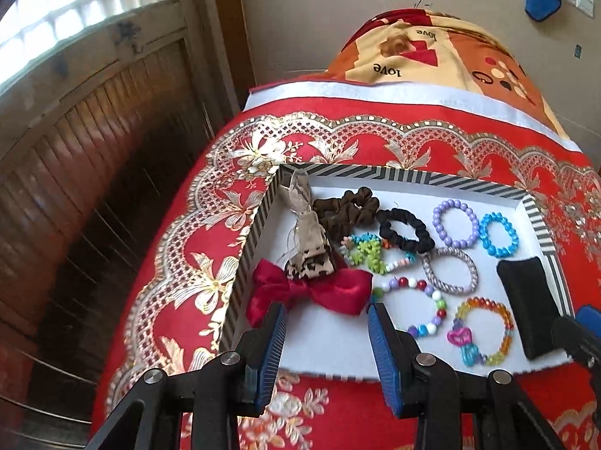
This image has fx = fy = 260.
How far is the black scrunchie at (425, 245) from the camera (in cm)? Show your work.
Real size ≈ 7.0 cm
Edges: (375, 216), (434, 245)
Size in the image = √((434 − 375)² + (245 − 216)²) = 66 px
Distance = focal length × real size / size in the image = 260 × 7.0 / 66 = 27.6 cm
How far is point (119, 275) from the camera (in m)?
0.346
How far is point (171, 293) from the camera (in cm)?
24.9
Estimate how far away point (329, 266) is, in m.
0.222
